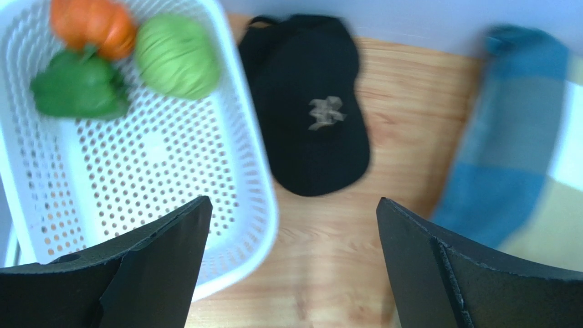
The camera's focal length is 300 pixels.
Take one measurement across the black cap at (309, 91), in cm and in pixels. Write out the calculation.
Physical span ≈ 24.5 cm
Edges: (290, 18), (335, 190)
Apparent span = sqrt((335 - 290)^2 + (190 - 18)^2) = 178 px
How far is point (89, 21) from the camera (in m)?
0.290
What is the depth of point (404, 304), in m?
0.111
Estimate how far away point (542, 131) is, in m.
0.371
